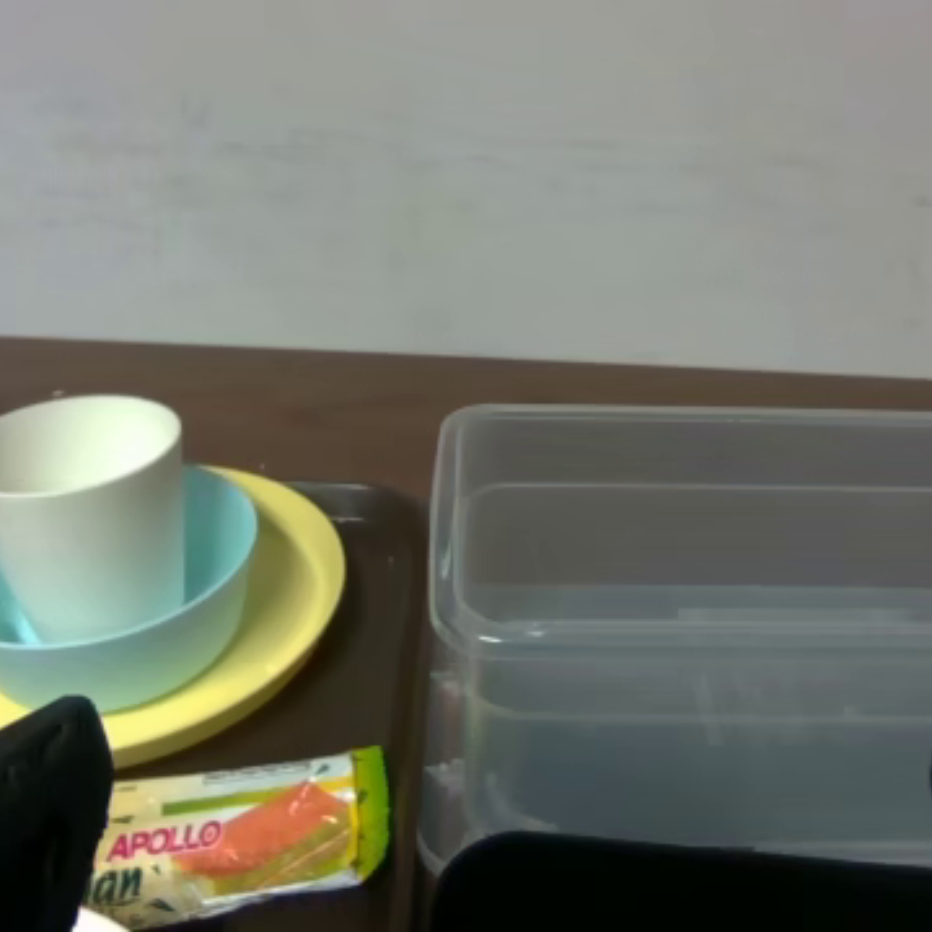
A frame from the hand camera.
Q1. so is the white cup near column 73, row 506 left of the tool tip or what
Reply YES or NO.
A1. YES.

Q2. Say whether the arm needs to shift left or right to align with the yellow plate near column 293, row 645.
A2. Left.

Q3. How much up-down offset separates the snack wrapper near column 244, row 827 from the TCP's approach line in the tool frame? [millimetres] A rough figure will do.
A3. Down 142 millimetres.

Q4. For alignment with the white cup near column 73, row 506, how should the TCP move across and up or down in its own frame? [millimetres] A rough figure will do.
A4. Left 144 millimetres, down 57 millimetres.

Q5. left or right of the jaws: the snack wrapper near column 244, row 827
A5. Left.

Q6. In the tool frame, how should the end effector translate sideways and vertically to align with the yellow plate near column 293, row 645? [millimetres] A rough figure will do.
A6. Left 83 millimetres, down 127 millimetres.

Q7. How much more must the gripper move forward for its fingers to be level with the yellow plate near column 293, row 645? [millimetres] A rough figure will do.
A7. Approx. 193 millimetres.

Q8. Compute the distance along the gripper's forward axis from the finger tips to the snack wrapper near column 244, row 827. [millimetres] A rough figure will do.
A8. Approx. 119 millimetres.

